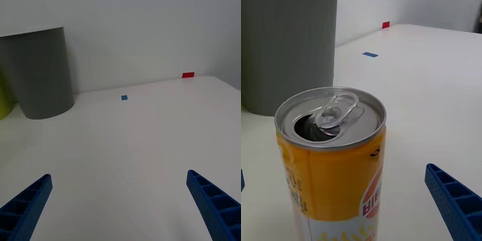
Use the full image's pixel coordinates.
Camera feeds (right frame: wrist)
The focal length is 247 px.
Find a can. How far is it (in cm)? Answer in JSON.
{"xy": [333, 186], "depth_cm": 10.4}
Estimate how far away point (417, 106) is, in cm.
37.3
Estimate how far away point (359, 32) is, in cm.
68.9
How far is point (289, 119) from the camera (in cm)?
11.6
